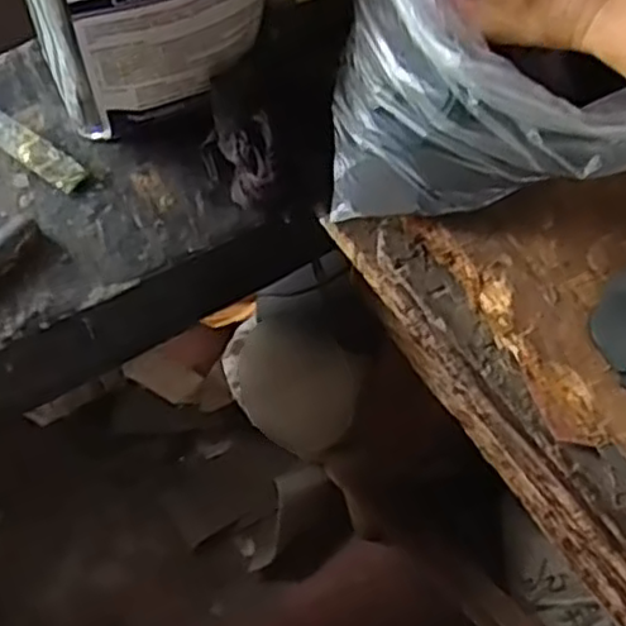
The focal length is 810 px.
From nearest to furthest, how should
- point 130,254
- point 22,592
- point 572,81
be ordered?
1. point 572,81
2. point 130,254
3. point 22,592

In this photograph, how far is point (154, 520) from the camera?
1.318m

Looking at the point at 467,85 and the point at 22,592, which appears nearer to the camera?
the point at 467,85

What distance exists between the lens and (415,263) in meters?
0.591

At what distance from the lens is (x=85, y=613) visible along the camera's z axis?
1.244 metres

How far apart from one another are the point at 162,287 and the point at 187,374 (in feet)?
1.995

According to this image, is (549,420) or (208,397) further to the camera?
(208,397)

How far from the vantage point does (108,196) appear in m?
0.646

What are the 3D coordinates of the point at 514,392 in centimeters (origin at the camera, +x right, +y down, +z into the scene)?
(13.6, 5.4, 54.6)

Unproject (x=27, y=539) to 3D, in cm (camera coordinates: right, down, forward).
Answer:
(-44.9, 35.7, 127.9)

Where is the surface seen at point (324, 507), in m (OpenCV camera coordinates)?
(0.019, 0.320, 1.328)

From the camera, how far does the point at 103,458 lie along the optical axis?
4.427ft

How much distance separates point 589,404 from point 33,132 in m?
0.466

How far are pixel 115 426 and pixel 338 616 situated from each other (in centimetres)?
49.4

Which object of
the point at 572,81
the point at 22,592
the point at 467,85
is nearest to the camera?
the point at 467,85

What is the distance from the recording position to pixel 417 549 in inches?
41.94

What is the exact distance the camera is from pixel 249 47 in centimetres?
61.4

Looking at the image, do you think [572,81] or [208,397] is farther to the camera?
[208,397]

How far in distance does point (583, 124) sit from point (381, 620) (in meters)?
0.866

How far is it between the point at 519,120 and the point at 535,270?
132 mm

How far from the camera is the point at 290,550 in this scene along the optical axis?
4.360 feet

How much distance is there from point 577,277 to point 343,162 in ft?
0.581

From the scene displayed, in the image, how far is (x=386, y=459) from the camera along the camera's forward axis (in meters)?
1.049
